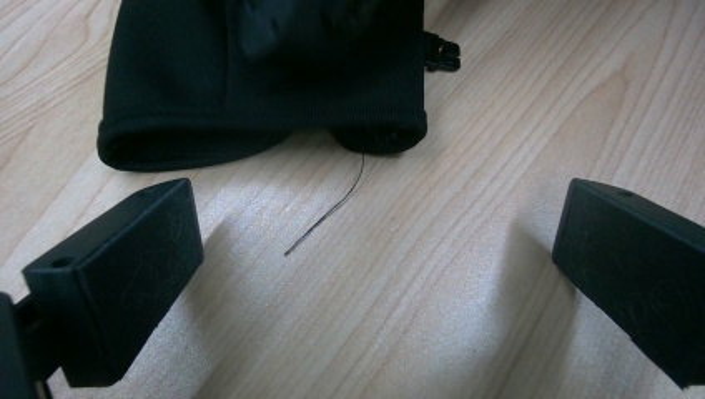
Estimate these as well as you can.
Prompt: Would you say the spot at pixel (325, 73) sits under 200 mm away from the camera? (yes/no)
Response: yes

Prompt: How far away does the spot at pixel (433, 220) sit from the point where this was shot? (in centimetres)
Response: 10

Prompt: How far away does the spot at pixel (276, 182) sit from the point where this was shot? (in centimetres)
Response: 10

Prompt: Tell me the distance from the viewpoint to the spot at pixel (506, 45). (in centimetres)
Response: 12

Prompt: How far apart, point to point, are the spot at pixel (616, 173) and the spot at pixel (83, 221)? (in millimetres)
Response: 152

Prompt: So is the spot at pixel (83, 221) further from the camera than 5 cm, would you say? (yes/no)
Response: yes

